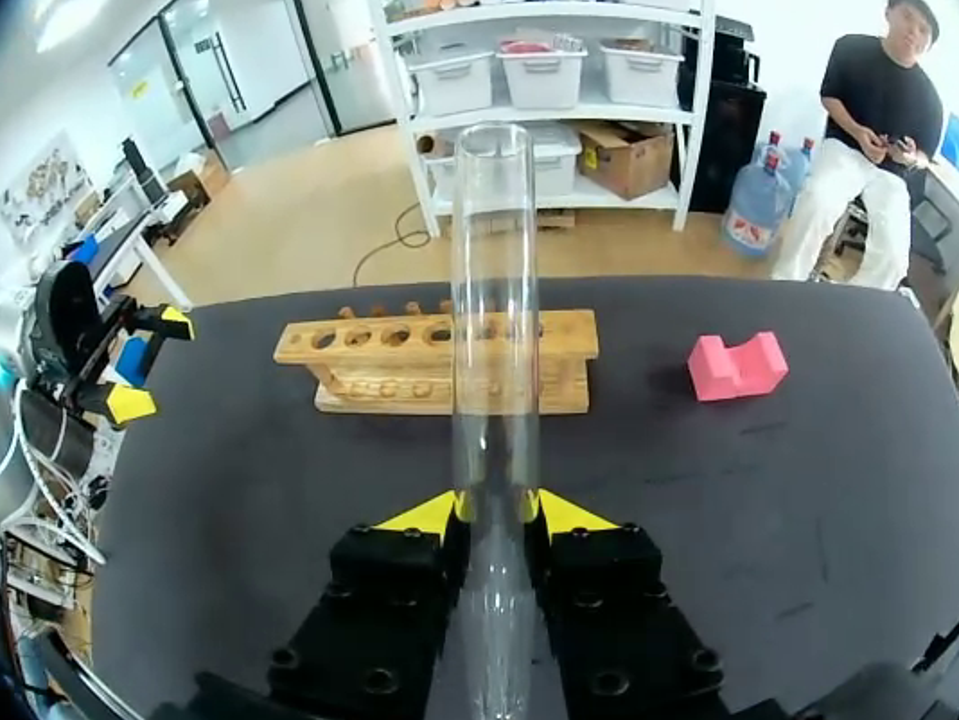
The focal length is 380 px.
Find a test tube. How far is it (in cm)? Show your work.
Location: (492, 216)
Edges: (453, 436), (537, 435)
Size in pixels = √((537 - 453)² + (436 - 435)²) = 84 px
Physical size ≈ 2.3 cm
Depth = focal length × physical size / size in pixels = 380 × 2.3 / 84 = 10.4 cm
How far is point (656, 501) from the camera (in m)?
0.252
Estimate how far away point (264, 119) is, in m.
3.249
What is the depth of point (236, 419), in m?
0.322
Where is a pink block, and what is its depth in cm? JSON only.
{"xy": [753, 368], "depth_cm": 27.7}
